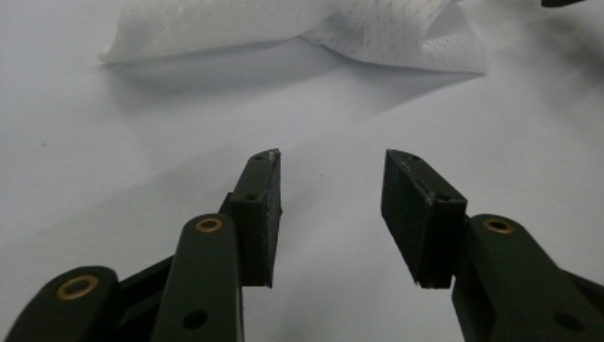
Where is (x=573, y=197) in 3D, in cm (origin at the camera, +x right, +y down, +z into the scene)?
(17.4, 1.7, 19.6)

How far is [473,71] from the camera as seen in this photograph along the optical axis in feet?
0.73

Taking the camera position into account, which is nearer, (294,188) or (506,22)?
(294,188)

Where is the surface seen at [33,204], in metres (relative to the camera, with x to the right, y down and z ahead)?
(-0.100, 0.012, 0.114)

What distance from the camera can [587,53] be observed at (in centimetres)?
28.0

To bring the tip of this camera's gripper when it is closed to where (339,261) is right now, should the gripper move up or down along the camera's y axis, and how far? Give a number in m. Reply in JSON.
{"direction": "down", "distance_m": 0.037}

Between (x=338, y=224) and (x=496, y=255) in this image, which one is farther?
(x=338, y=224)

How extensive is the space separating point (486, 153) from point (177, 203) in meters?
0.18

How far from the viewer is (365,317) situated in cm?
12.8

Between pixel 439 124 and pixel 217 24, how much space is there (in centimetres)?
13.9

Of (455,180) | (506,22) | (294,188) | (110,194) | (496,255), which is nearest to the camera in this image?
(496,255)

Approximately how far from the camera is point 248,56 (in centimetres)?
17.1

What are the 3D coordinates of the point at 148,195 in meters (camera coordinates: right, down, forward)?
(-0.063, 0.010, 0.126)

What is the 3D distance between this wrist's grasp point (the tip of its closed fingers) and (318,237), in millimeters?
38

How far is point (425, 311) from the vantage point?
13.6cm

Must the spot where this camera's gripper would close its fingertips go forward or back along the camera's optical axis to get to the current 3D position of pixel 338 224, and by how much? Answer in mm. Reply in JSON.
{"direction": "forward", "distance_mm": 31}

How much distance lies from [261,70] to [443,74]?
0.424 feet

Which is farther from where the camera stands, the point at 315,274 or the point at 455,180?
the point at 455,180

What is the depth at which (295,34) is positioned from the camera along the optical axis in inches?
6.85

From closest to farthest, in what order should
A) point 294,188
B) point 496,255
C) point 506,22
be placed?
point 496,255 → point 294,188 → point 506,22

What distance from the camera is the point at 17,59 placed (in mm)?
136

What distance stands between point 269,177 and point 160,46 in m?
0.10

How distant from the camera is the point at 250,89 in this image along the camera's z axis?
0.16m

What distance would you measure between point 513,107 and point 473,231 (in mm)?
197

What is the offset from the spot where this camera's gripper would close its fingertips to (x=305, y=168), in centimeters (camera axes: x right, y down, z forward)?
(-0.8, -0.3, 3.9)

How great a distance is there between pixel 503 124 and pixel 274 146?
0.16m

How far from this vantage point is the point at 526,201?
183 mm
